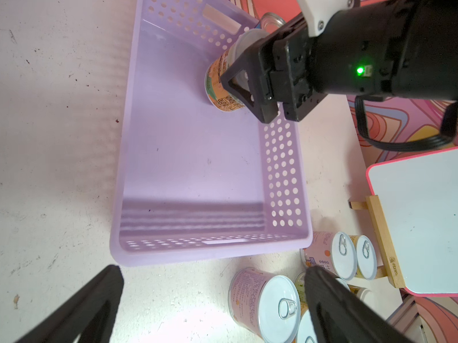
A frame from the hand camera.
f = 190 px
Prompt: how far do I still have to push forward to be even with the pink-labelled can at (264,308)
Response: That'd be 2.9 in.

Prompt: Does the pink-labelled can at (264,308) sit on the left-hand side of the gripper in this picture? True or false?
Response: false

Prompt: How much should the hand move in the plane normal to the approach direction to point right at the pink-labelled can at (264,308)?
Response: It's 2.5 in right and 6.3 in down.

